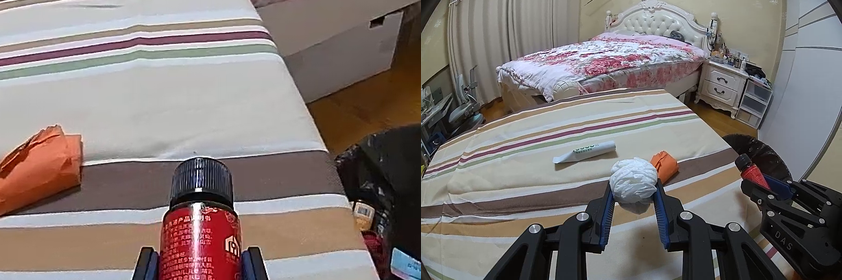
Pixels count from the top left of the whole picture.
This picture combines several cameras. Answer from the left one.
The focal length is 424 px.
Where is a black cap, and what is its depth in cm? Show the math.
Location: (202, 181)
Edge pixels: (171, 181), (231, 182)
Apparent size = √((231 - 171)² + (182 - 181)²) = 60 px
Actual size ≈ 1.8 cm
Depth = focal length × actual size / apparent size = 424 × 1.8 / 60 = 12.7 cm
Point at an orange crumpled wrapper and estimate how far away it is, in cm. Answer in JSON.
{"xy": [33, 178], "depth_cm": 19.1}
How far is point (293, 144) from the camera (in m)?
0.215
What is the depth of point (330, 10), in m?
1.041
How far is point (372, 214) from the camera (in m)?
0.306
